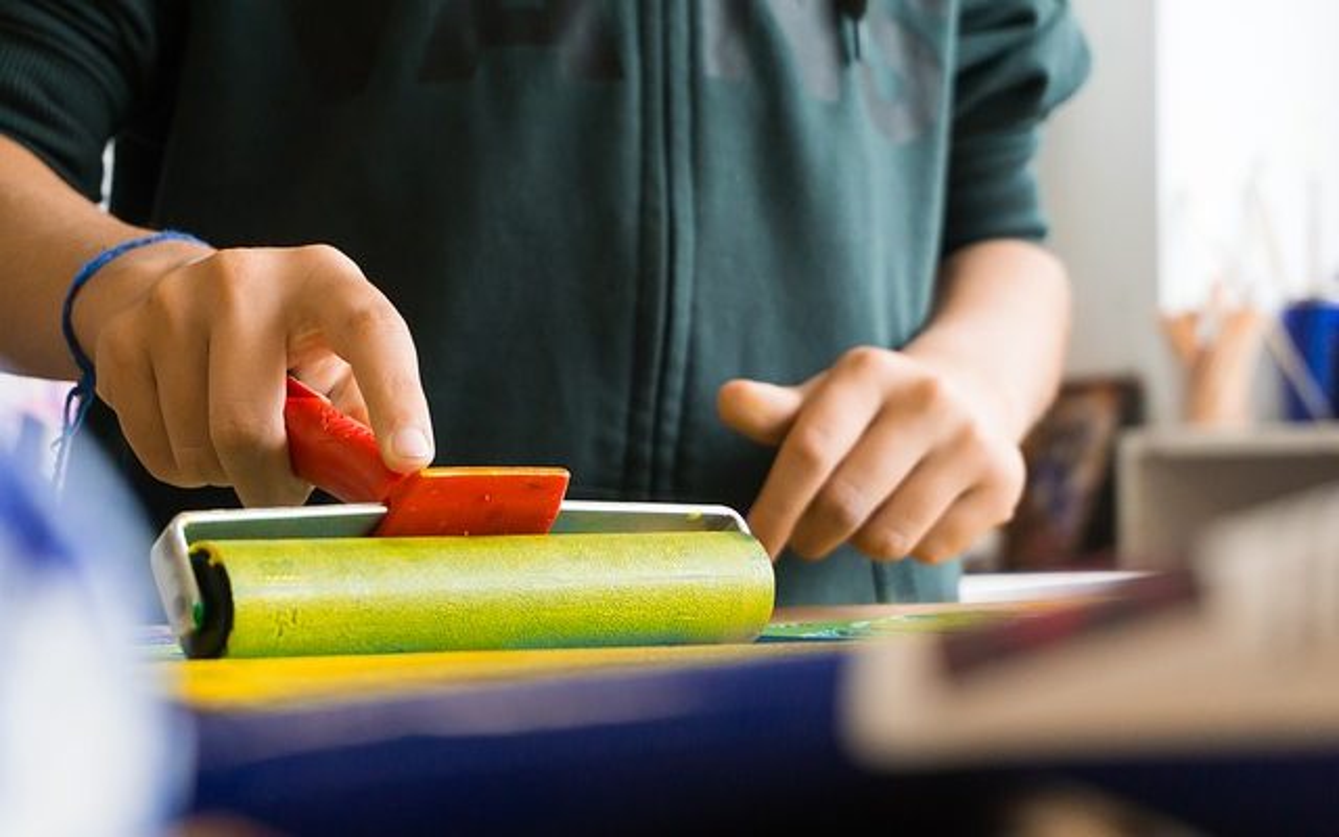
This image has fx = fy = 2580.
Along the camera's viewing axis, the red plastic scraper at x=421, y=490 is 68.6 cm out.
